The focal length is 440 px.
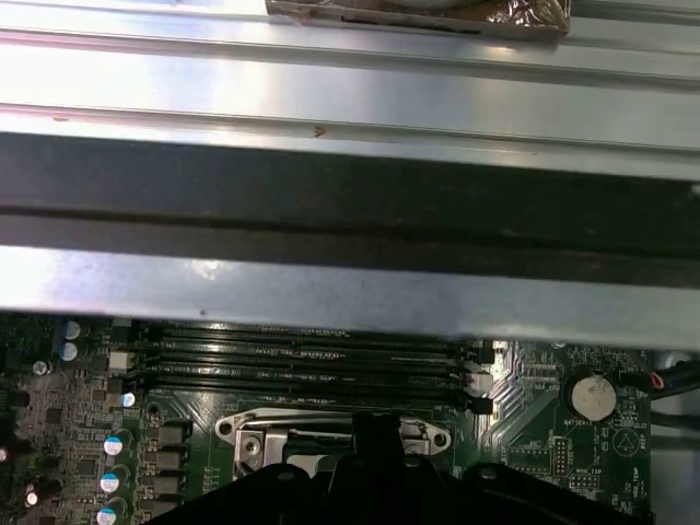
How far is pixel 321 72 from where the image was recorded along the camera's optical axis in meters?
0.23

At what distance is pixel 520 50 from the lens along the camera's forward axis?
0.23 metres

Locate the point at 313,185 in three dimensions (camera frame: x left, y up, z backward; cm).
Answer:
(0.4, 0.9, -4.6)

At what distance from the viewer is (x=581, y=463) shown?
0.19 metres

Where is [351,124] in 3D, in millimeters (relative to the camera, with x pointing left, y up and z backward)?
(-2, 76, -230)

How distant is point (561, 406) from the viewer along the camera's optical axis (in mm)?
193

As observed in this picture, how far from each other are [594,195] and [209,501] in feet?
0.31

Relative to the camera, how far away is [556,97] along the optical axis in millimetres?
234

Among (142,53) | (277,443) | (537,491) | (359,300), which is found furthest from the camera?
(142,53)

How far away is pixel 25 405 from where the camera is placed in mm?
185

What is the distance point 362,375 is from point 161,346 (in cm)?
8.8

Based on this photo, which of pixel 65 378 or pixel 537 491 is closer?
pixel 537 491

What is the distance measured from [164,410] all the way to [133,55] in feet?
0.59

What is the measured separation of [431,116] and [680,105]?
14.0 centimetres

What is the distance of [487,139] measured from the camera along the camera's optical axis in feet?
0.76

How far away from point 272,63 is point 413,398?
18.3 cm

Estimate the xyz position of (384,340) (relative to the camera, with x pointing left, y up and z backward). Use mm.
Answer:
(-16, -32, -192)

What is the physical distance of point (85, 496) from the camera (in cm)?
18.4

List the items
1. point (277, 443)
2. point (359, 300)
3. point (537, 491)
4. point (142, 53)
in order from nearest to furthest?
point (359, 300)
point (537, 491)
point (277, 443)
point (142, 53)

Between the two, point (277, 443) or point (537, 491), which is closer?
point (537, 491)

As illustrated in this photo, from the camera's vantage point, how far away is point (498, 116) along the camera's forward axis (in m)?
0.23

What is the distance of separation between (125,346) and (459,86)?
0.21 metres

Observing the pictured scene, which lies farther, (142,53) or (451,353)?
(142,53)
